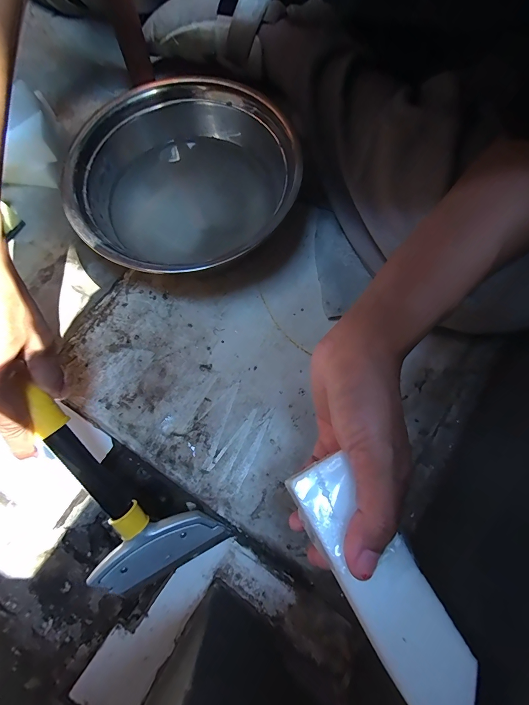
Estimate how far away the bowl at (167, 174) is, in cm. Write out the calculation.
Edges: (62, 174), (301, 174)
Actual size ≈ 26.1 cm
Apparent size = 301 - 62 = 239 px
Focal length ≈ 330 px
Depth = focal length · actual size / apparent size = 330 · 26.1 / 239 = 36.0 cm
